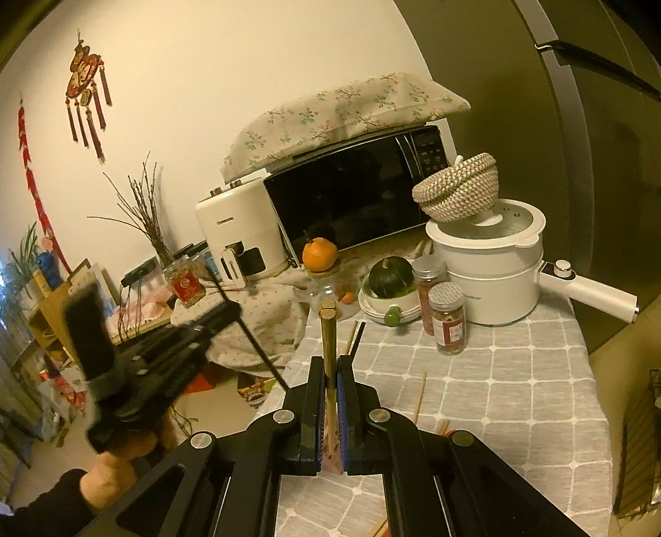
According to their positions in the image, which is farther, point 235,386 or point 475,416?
point 235,386

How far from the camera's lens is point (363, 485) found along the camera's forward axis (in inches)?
10.34

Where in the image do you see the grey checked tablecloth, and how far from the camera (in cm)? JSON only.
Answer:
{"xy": [526, 381], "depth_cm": 29.6}

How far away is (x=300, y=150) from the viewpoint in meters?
0.545

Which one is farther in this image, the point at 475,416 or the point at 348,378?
the point at 475,416

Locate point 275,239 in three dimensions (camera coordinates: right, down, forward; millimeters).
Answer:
(-159, -84, 760)

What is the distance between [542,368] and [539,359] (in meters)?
0.020

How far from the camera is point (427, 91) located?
1.584 ft

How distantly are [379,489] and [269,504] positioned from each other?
1.034 feet

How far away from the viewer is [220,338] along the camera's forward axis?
765 mm

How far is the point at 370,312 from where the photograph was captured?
54.0cm

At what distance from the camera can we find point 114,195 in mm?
853

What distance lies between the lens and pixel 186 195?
0.904 m

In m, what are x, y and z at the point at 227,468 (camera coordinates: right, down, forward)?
(-0.030, 0.057, 0.057)

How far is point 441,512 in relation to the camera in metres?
0.036

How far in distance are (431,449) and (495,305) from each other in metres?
0.416

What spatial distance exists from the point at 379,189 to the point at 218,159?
61.9 cm
